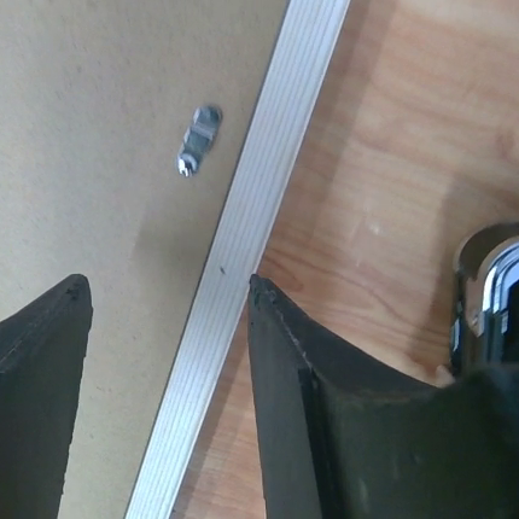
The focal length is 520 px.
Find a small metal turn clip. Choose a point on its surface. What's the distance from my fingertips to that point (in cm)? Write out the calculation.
Where the fingertips would meet: pixel (162, 289), depth ≈ 14.9 cm
Small metal turn clip: pixel (199, 139), depth ≈ 16.5 cm
Ahead = object depth − fingertip depth = 16.5 − 14.9 = 1.6 cm
Right of the fingertips ≈ 1.1 cm
Down from the fingertips ≈ -4.6 cm
Total distance = √(ahead² + right² + down²) = √(1.6² + 1.1² + (-4.6)²) = 5.0 cm
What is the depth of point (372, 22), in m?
0.16
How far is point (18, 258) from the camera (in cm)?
18.4
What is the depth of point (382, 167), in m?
0.17
